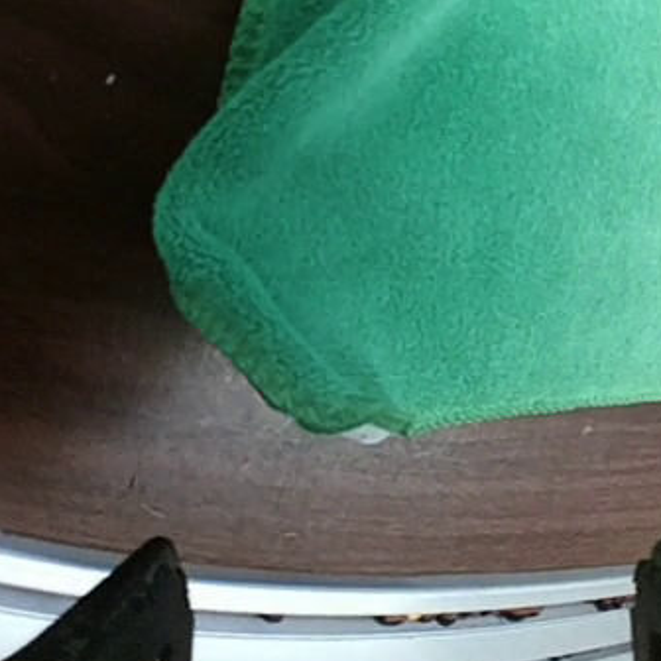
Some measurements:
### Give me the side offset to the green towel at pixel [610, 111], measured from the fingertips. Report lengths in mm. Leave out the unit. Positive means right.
55

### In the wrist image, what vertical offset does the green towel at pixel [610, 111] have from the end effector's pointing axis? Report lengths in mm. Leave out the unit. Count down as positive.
-46

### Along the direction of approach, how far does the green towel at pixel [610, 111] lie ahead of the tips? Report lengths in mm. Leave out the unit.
112

